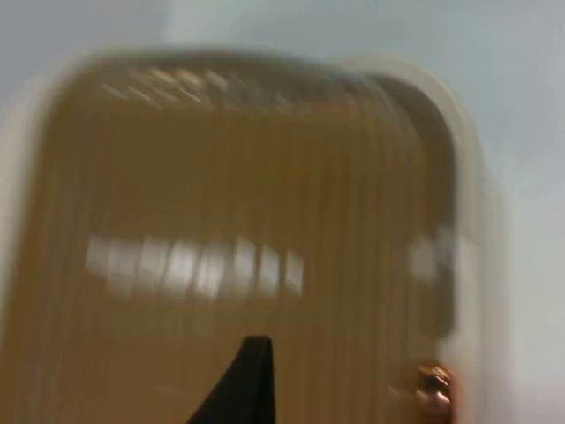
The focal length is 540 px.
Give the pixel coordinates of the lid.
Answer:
(229, 221)

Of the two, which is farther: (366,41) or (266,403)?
(366,41)

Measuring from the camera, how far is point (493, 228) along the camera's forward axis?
0.329 meters

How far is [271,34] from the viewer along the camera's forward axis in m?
0.478

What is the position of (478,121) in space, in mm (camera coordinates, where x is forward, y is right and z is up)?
(349, 123, 64)

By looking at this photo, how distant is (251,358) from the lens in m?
0.133

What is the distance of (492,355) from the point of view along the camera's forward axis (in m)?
0.314

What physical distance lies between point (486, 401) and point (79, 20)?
1.563 feet

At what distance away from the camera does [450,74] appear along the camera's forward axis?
1.205 ft

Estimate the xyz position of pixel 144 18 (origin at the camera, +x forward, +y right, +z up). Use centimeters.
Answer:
(58.4, -15.1, 21.7)

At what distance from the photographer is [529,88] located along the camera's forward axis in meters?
0.334

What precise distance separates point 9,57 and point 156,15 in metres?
0.174

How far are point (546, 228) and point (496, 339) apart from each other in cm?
7.0

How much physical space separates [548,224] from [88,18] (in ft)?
1.477

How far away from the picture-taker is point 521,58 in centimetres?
34.1

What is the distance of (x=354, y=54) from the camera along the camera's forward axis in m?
0.419

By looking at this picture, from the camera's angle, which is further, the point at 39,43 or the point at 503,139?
the point at 39,43

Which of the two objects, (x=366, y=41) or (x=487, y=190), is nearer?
(x=487, y=190)
